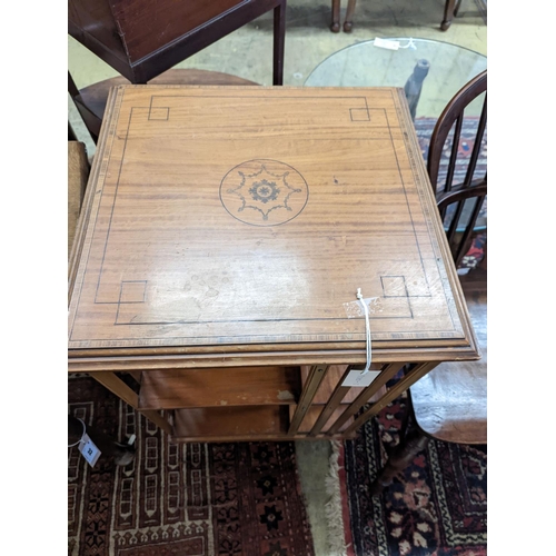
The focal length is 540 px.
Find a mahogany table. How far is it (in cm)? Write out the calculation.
Position in the image: (261, 259)
Edges: (78, 239), (458, 283)
Size in pixels = √((458 − 78)² + (283 − 239)²) = 383 px
Real size ≈ 52.0 cm
Distance = focal length × real size / size in pixels = 540 × 52.0 / 383 = 73.3 cm
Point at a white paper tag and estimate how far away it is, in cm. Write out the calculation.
Position in the image: (359, 377)
Edges: (341, 383), (379, 374)
Size in pixels = √((379 − 341)² + (383 − 374)²) = 39 px
Real size ≈ 5.1 cm
Distance = focal length × real size / size in pixels = 540 × 5.1 / 39 = 70.6 cm
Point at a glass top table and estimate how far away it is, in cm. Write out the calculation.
Position in the image: (429, 96)
Edges: (351, 45), (485, 136)
Size in pixels = √((485 − 351)² + (136 − 45)²) = 162 px
Real size ≈ 42.7 cm
Distance = focal length × real size / size in pixels = 540 × 42.7 / 162 = 142.3 cm
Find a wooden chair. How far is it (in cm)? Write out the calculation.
Position in the image: (452, 381)
Edges: (375, 495), (475, 78)
Size in pixels = √((475 − 375)² + (495 − 78)²) = 429 px
Real size ≈ 71.1 cm
Distance = focal length × real size / size in pixels = 540 × 71.1 / 429 = 89.5 cm
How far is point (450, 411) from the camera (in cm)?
86.7
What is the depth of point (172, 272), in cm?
68.7
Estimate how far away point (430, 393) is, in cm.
88.4
